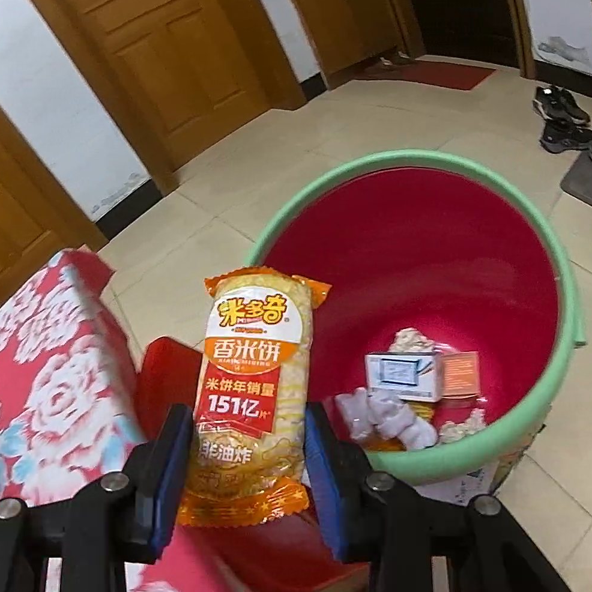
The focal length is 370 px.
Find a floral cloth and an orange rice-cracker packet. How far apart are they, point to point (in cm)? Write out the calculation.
Floral cloth: pixel (31, 415), depth ≈ 25.4 cm
Orange rice-cracker packet: pixel (244, 472), depth ≈ 10.6 cm
Offset across the image ≈ 17.4 cm
Depth offset = 25.4 − 10.6 = 14.8 cm
Total distance = √(offset across the image² + depth offset²) = √(17.4² + 14.8²) = 22.8 cm
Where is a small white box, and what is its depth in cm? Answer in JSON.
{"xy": [411, 374], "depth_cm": 35.7}
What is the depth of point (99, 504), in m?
0.068
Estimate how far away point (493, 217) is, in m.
0.230
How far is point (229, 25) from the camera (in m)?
1.558
